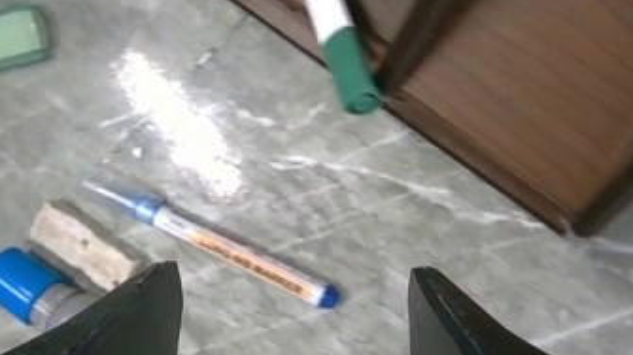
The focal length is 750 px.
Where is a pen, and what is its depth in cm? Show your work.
Position in the image: (148, 206)
Edges: (94, 181), (339, 301)
Size in the image = √((339 − 94)² + (301 − 181)²) = 273 px
Real size ≈ 13.1 cm
Depth = focal length × real size ÷ size in the image = 750 × 13.1 ÷ 273 = 36.0 cm
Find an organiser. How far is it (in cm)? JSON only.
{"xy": [560, 31], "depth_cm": 22.3}
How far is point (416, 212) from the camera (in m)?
0.328
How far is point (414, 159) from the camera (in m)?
0.326
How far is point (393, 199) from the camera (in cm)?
33.0
